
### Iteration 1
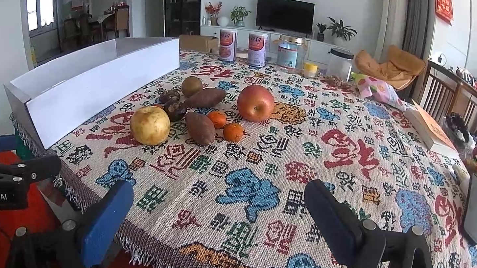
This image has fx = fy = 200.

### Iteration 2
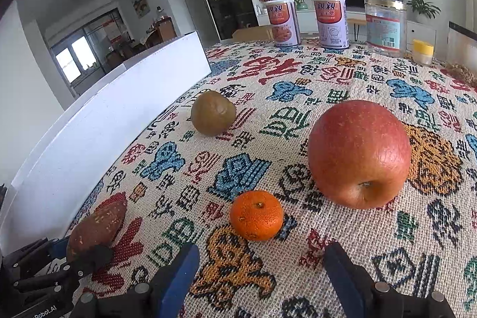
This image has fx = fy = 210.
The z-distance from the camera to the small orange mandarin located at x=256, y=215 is 4.8 inches.
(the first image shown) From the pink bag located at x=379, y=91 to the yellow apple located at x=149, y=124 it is 25.2 inches.
